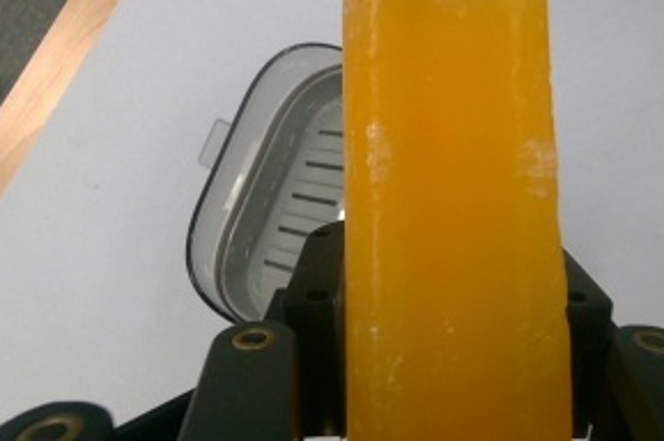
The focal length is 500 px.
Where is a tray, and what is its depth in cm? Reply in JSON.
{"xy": [263, 196], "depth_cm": 22.2}
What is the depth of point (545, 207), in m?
0.077
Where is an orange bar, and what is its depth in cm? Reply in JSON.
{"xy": [453, 276], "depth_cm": 7.5}
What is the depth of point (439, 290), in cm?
7.4
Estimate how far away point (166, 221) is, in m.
0.264
